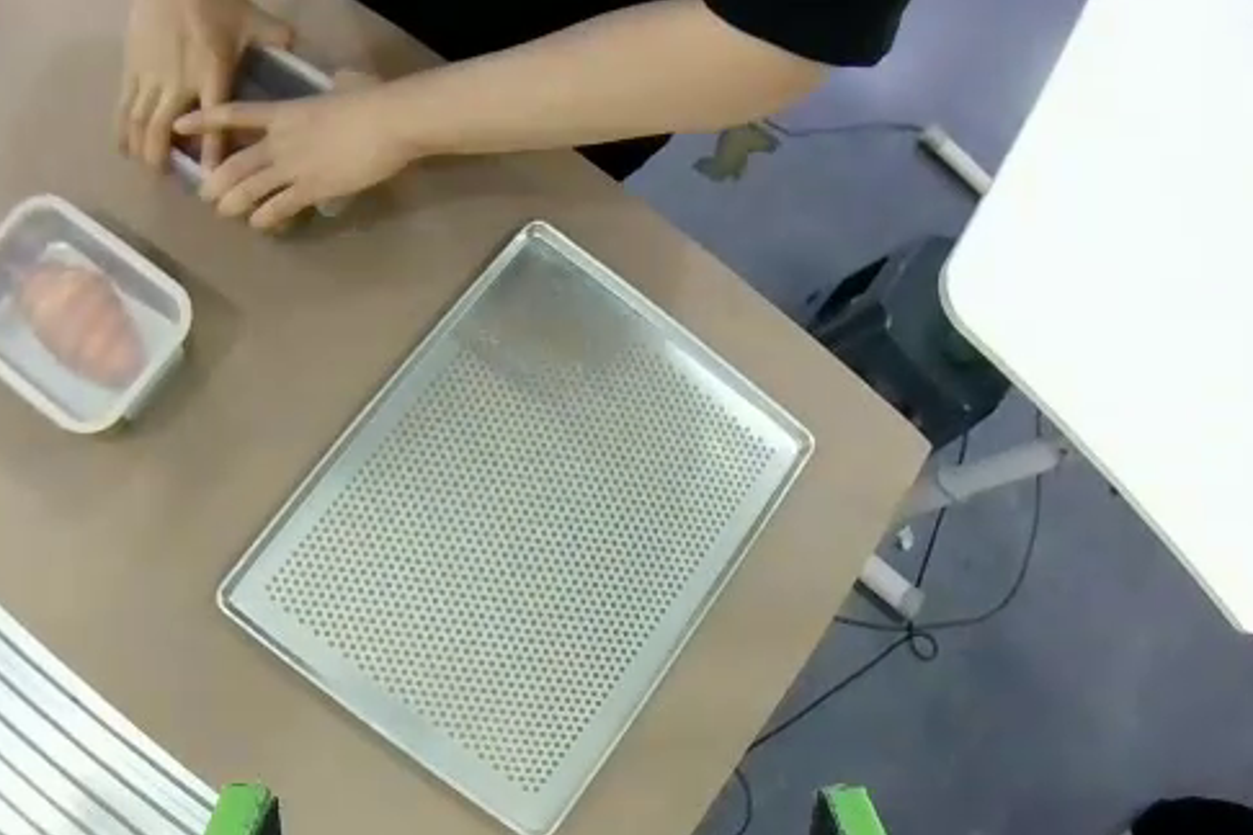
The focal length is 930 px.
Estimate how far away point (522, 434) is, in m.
0.726
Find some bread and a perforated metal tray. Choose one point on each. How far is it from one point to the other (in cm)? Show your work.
Bread: at (73, 310), depth ≈ 64.7 cm
Perforated metal tray: at (519, 514), depth ≈ 71.6 cm
Gap across the image ≈ 38.2 cm
Depth gap = 71.6 - 64.7 = 6.9 cm
Distance = √(gap across the image² + depth gap²) = √(38.2² + 6.9²) = 38.8 cm
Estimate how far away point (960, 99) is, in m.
1.969
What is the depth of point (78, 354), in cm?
65.4
